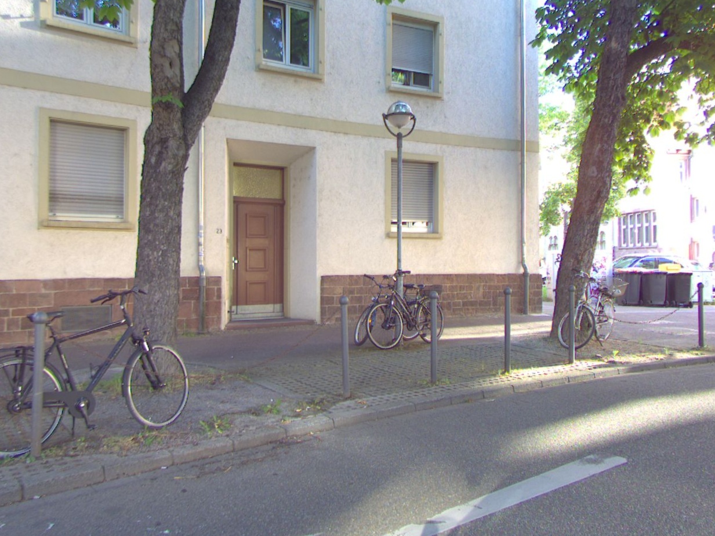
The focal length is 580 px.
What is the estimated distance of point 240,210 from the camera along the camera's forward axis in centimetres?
1128

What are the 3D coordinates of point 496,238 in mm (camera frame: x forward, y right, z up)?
(13590, 3185, 665)

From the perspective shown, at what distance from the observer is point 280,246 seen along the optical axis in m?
11.8

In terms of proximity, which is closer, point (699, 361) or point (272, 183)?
point (699, 361)

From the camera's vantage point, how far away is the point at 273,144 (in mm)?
10977

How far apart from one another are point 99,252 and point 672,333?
10.2 m

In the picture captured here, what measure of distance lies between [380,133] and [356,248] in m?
2.41

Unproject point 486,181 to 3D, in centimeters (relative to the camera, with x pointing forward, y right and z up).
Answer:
(1349, 293, 192)

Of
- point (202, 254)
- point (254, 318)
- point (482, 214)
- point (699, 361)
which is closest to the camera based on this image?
point (699, 361)

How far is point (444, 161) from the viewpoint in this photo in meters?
13.0

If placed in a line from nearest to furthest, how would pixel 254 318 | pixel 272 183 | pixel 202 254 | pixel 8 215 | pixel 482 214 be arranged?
pixel 8 215, pixel 202 254, pixel 254 318, pixel 272 183, pixel 482 214

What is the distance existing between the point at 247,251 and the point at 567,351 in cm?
603

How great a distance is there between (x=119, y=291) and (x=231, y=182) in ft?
21.3

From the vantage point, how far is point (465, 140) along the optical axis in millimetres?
13197

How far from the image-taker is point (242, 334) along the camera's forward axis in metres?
9.81

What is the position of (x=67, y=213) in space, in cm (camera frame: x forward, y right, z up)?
(877, -461, 83)

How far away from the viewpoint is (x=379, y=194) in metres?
12.2

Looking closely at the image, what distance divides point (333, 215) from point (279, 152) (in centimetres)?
161

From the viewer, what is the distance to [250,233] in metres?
11.4

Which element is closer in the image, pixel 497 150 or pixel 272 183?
pixel 272 183

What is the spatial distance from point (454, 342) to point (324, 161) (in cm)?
436

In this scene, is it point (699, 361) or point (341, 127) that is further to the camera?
point (341, 127)

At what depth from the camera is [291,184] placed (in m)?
11.7
